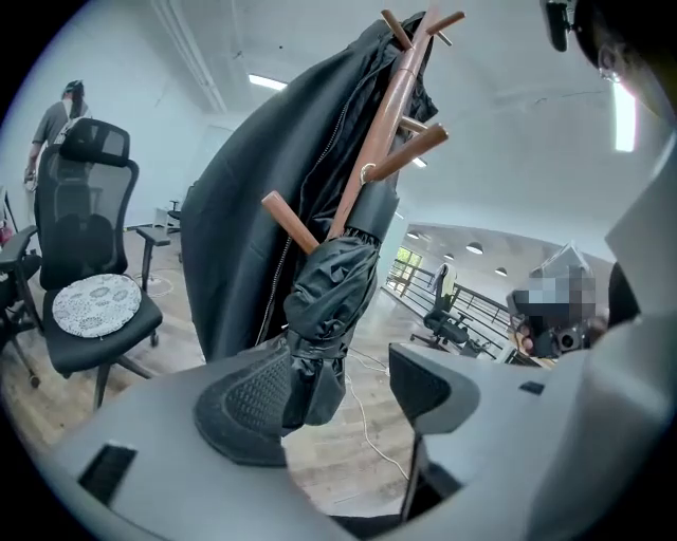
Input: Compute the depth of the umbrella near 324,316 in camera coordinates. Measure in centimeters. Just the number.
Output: 10.6
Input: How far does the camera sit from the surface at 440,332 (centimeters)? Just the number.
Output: 182.4
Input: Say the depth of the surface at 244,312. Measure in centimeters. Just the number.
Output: 21.1
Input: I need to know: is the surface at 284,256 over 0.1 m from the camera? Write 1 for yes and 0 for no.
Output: 1
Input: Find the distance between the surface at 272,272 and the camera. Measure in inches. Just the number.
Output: 8.3
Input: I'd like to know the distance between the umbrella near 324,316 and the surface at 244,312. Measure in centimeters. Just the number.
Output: 16.9
